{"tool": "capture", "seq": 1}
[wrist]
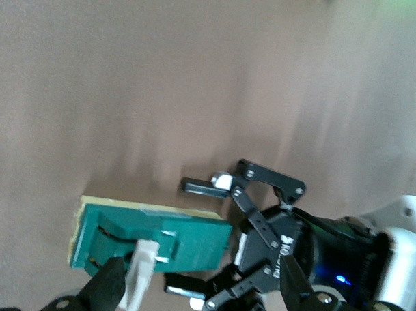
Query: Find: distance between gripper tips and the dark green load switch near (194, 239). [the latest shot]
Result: 49 mm
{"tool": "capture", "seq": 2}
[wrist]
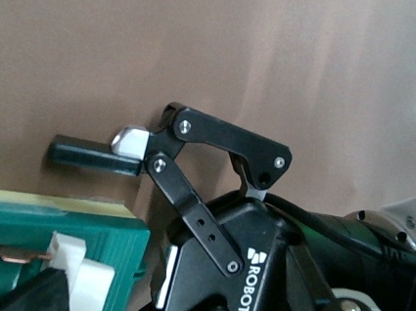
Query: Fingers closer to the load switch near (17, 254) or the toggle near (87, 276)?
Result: the toggle
